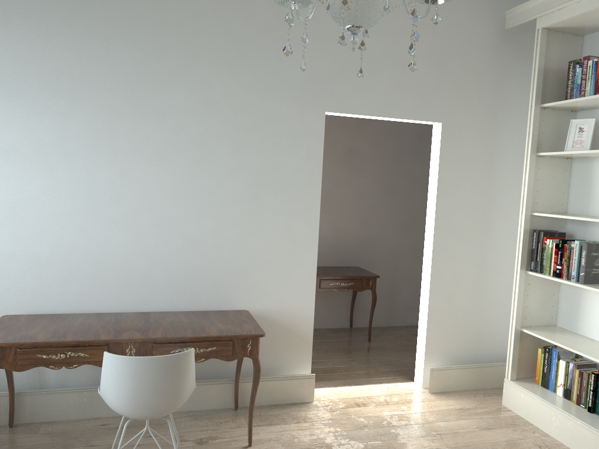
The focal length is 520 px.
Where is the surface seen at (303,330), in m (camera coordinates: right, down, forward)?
(0.03, 0.74, 3.64)

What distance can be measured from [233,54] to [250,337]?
1.78 meters

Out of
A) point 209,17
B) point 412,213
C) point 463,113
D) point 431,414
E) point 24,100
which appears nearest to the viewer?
point 24,100

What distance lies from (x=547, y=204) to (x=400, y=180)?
2.03m

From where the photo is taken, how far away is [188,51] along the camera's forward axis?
324 centimetres

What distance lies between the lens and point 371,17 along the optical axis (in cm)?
150

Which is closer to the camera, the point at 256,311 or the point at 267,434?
the point at 267,434

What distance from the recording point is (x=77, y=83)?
3.08 meters

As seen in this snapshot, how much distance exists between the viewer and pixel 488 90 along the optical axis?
388cm

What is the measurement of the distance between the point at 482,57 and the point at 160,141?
2409 mm

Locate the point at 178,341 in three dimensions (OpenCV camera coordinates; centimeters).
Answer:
(-65, 63, 278)

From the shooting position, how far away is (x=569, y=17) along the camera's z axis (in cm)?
324

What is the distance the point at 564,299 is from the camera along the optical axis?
370cm

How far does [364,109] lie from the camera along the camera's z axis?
3.61m

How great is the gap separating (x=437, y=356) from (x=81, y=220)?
2730mm

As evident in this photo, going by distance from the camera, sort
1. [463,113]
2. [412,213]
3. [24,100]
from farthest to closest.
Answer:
1. [412,213]
2. [463,113]
3. [24,100]

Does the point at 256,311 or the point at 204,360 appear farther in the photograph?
the point at 256,311

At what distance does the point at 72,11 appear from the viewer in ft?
9.96

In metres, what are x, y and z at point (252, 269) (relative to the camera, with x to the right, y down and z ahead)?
(-0.31, 0.31, 3.49)

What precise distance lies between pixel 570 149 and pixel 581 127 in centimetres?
16

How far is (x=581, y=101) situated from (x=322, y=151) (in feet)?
5.43

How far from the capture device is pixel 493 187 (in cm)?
397

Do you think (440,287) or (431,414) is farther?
(440,287)
